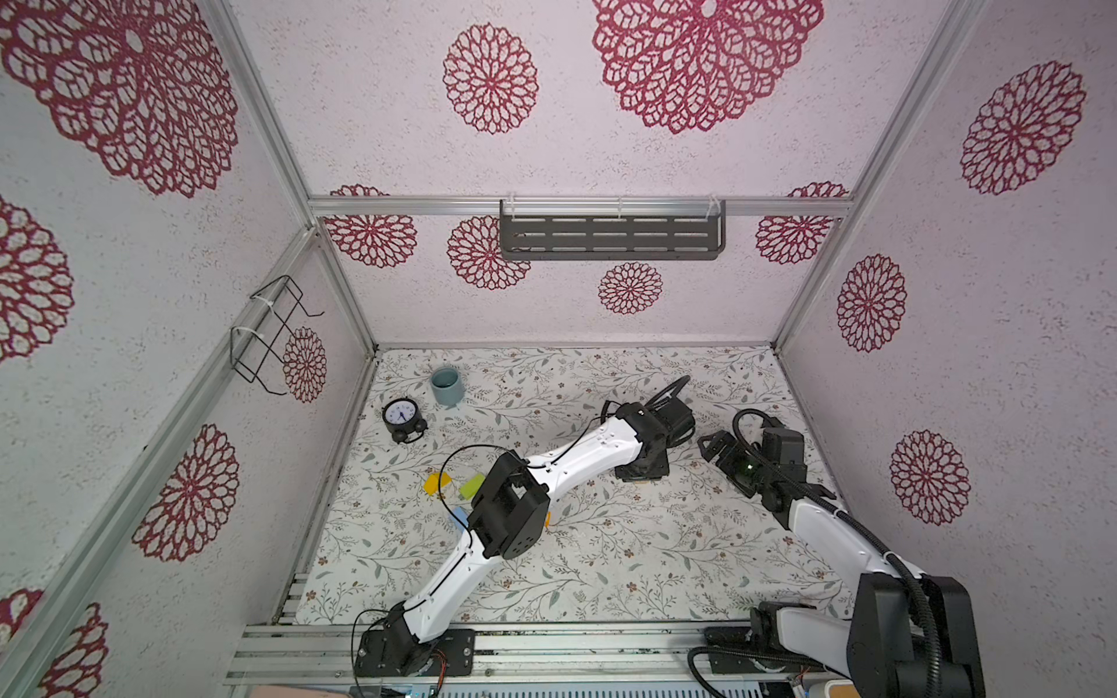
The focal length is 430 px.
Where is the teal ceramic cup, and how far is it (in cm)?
(448, 388), 106.4 cm
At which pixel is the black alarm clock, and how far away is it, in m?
(402, 416), 1.050 m
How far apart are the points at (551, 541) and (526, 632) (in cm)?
16.9
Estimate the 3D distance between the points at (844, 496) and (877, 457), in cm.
13.7
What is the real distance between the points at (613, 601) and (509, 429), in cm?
44.7
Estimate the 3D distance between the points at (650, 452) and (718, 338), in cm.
73.4
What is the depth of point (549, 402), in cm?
111.6
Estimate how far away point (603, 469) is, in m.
0.63
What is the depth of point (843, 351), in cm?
103.0
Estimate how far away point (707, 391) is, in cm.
113.7
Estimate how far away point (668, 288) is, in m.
1.15
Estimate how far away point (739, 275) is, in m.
1.12
